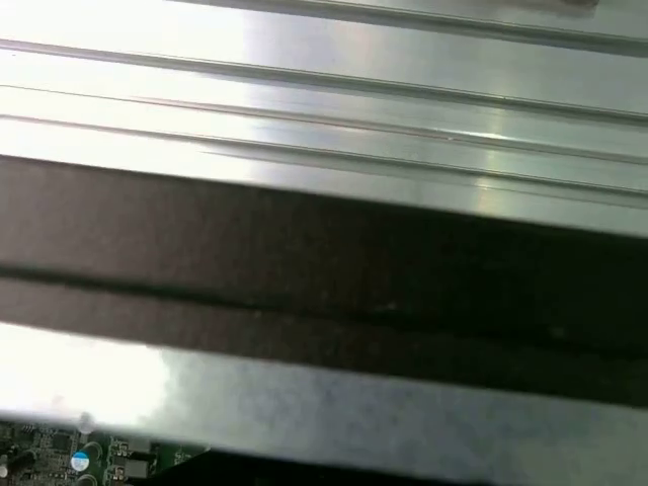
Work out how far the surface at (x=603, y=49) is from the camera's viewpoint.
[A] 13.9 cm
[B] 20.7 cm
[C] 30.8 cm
[B]
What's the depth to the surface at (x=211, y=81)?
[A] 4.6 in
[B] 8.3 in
[B]
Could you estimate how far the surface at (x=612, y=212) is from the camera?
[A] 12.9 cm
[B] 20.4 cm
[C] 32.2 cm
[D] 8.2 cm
[B]
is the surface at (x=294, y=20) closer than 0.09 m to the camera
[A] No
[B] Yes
[A]
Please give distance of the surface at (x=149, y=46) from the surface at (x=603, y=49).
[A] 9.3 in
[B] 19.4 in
[A]
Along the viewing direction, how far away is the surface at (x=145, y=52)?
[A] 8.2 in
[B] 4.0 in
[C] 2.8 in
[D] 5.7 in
[A]
